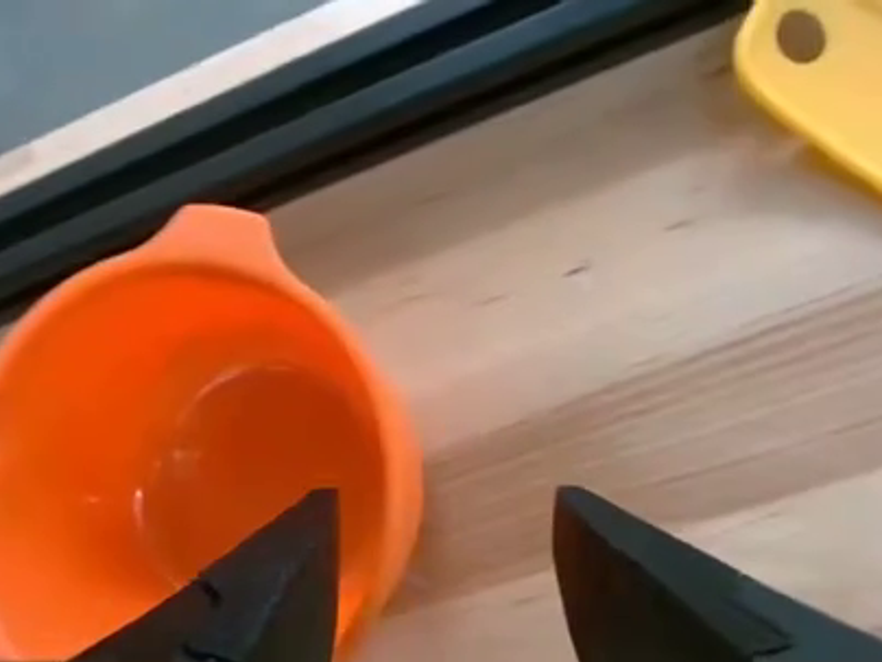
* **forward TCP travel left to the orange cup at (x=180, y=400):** 56 millimetres
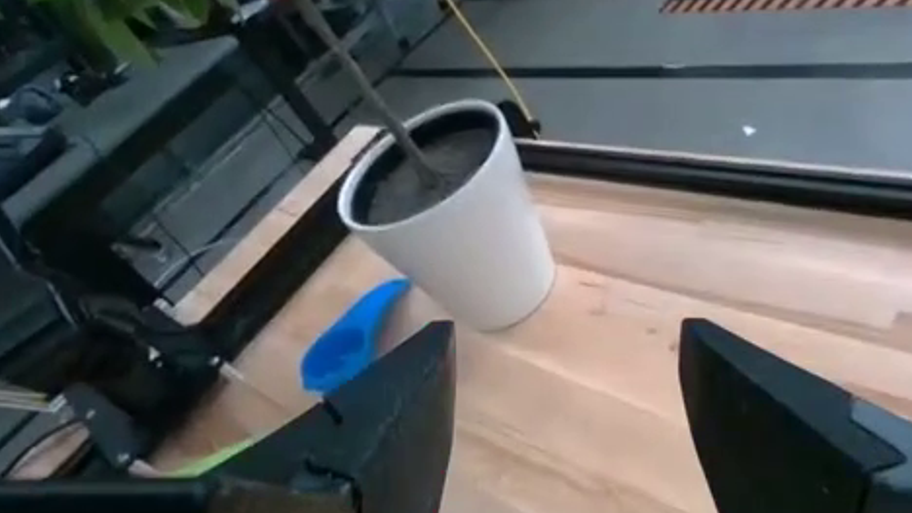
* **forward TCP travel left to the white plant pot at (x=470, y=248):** 300 millimetres
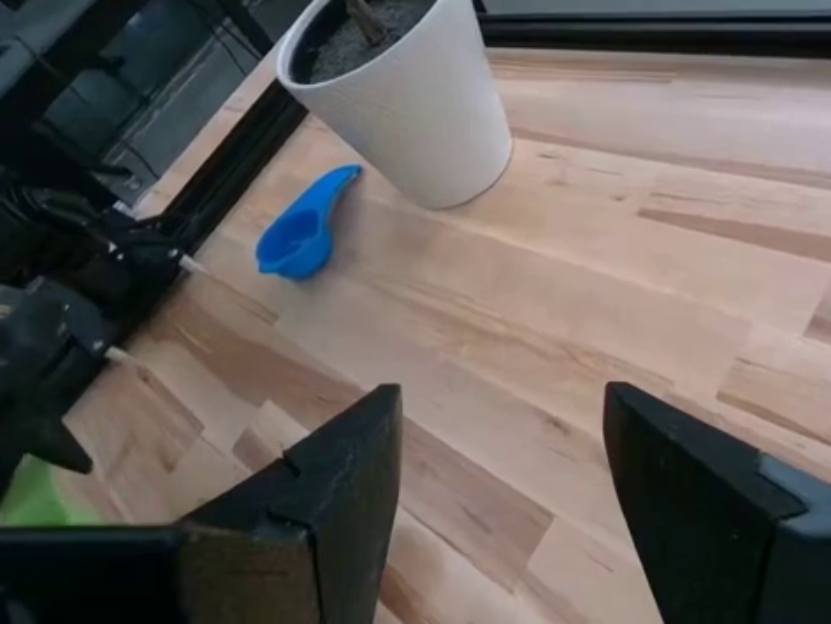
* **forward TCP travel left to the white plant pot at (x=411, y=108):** 269 millimetres
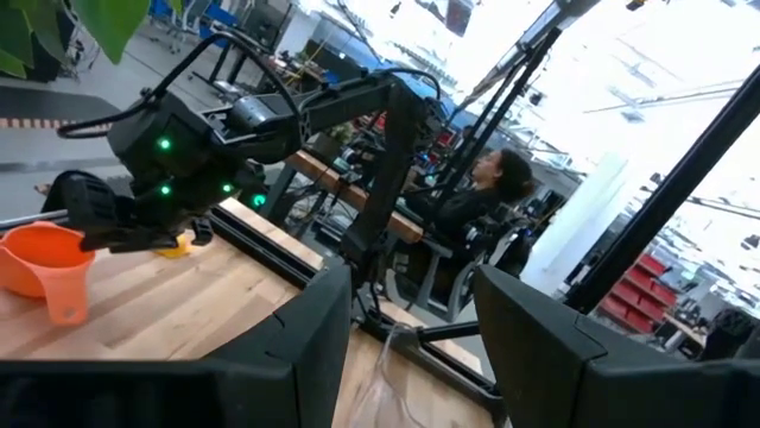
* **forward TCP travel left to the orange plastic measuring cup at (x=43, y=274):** 242 millimetres
